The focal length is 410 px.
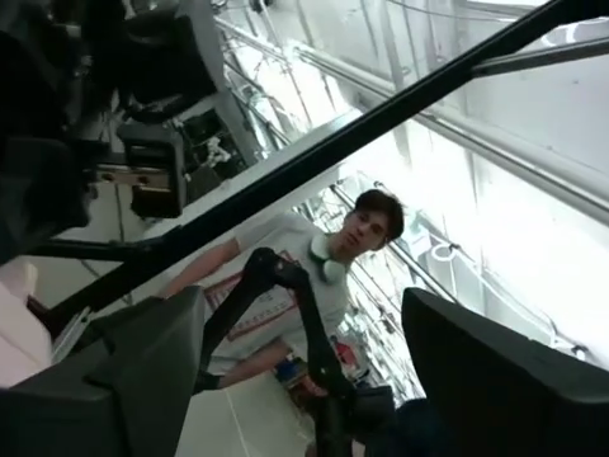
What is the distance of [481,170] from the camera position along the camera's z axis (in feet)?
11.654

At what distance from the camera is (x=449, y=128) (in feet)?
10.785

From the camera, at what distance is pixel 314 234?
1336 millimetres

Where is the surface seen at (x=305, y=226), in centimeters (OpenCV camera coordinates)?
(0.0, -0.6, 135.1)

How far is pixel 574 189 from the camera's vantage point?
8.233 ft

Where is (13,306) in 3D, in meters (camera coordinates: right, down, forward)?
(-0.109, 0.029, 0.144)

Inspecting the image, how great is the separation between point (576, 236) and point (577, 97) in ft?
3.272

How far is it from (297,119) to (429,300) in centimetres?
554.2

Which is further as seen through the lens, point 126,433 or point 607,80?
point 607,80

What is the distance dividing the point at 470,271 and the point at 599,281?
154.5cm

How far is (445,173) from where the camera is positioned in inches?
157.81

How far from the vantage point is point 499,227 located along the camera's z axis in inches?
146.29

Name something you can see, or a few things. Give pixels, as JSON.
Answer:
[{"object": "person", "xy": [352, 254]}]

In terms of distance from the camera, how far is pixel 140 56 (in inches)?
9.72

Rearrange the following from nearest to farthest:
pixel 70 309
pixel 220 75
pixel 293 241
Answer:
pixel 220 75 → pixel 70 309 → pixel 293 241

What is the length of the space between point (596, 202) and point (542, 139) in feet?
2.056

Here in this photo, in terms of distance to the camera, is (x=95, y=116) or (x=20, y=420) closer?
(x=20, y=420)

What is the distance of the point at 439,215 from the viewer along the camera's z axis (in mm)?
4525
